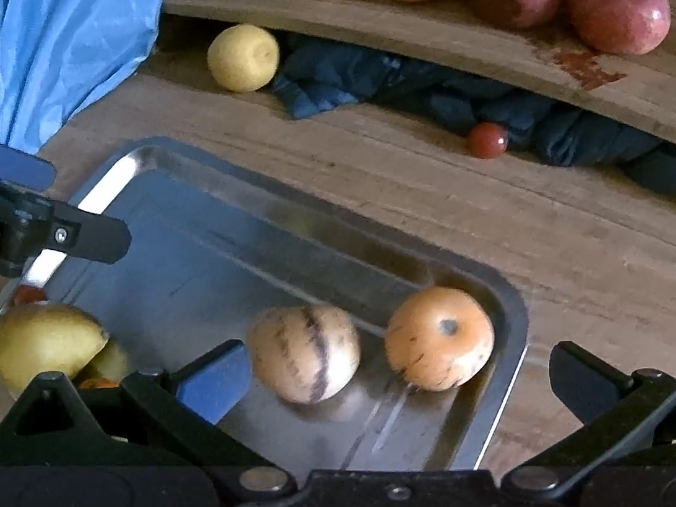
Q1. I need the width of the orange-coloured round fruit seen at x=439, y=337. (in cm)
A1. about 5 centimeters

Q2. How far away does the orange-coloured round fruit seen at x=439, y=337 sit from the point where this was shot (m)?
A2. about 0.20 meters

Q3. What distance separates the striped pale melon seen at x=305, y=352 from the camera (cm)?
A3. about 19 centimeters

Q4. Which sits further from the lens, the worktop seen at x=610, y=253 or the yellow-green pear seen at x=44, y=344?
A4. the worktop

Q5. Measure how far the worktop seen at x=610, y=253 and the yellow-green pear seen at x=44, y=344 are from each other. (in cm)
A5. about 33 centimeters

